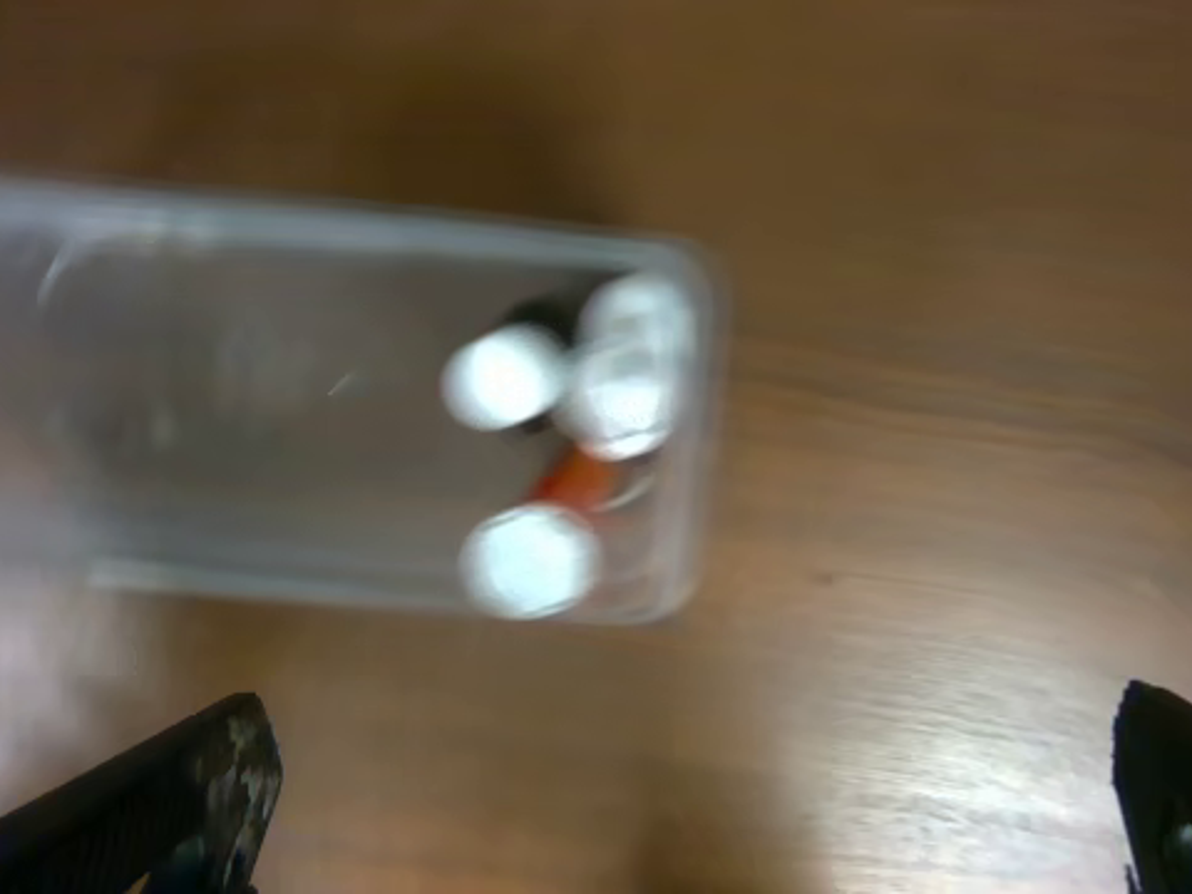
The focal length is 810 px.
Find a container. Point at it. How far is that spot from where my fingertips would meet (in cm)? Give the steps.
Where the fingertips would meet: at (664, 740), depth ≈ 9.5 cm
Container: at (167, 425), depth ≈ 38.1 cm
Forward = object depth − fingertip depth = 38.1 − 9.5 = 28.6 cm
Right of the fingertips ≈ -23.7 cm
Down from the fingertips ≈ -4.4 cm
Straight-line distance = √(forward² + right² + down²) = √(28.6² + (-23.7)² + (-4.4)²) = 37.4 cm
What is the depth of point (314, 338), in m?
0.372
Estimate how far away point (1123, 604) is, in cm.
38.4
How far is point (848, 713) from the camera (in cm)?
39.7
